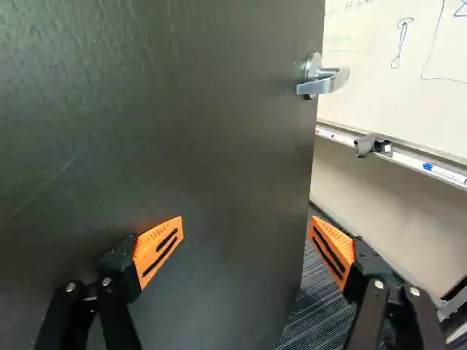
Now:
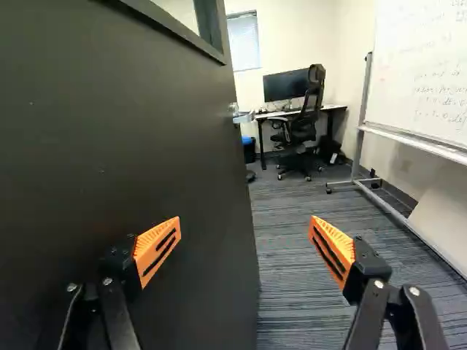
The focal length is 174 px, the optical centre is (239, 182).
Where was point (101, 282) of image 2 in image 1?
on the gripper
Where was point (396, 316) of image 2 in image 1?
on the gripper
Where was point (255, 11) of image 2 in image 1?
out of view
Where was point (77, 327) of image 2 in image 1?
on the gripper
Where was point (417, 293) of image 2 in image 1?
on the gripper
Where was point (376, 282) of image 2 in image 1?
on the gripper
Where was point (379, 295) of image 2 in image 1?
on the gripper
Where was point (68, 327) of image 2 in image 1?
on the gripper
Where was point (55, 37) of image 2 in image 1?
out of view
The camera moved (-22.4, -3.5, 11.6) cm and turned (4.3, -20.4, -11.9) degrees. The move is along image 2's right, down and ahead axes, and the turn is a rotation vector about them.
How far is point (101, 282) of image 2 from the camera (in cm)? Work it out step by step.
Match in image 1: it moves with the camera, so can't triangulate
Depth ≈ 10.3 cm
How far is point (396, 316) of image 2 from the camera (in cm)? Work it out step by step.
Match in image 1: it moves with the camera, so can't triangulate
Depth ≈ 10.0 cm
